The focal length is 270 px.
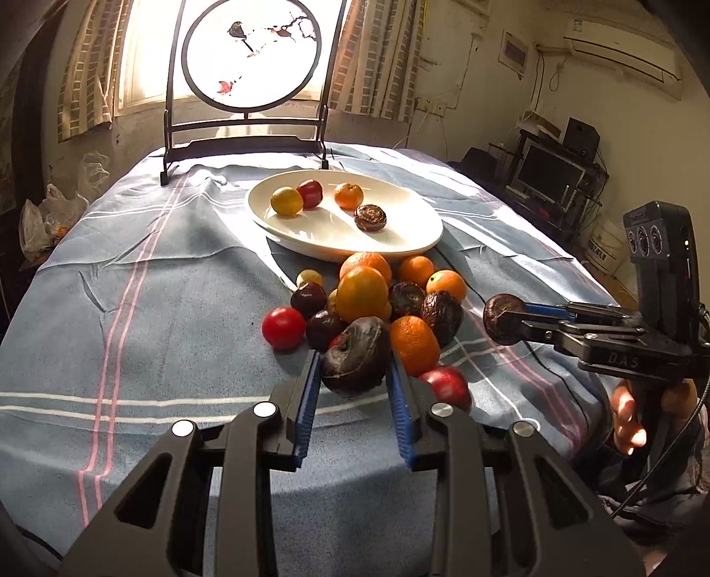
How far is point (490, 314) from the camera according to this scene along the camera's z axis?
0.565ft

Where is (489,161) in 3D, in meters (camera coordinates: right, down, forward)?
(0.737, -0.700, 1.215)

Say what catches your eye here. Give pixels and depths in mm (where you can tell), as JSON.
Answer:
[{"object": "blue striped cloth", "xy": [155, 289], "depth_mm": 209}, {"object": "monitor", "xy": [546, 173], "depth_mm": 1223}, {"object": "dark wrinkled passion fruit", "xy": [355, 355], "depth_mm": 104}, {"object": "round painted screen", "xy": [251, 53]}, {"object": "white oval plate", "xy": [311, 235]}]

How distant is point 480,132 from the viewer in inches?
53.38

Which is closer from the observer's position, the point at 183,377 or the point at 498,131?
the point at 183,377

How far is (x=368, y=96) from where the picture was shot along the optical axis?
0.954 meters

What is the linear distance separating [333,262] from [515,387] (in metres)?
0.212

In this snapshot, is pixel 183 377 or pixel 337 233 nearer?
pixel 183 377

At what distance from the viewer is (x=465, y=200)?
56.6 cm

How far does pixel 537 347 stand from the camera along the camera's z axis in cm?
21.7

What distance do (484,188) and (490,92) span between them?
2.455 feet

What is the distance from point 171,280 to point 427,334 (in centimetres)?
23.4

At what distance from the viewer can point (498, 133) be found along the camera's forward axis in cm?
137.2

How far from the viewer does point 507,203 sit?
1.082m

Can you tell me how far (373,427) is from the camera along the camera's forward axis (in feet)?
0.511

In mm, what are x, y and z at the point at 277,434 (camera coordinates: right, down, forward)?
(-22, 42, 70)

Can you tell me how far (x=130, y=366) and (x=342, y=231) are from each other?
0.272 meters

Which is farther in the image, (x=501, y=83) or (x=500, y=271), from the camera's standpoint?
(x=501, y=83)
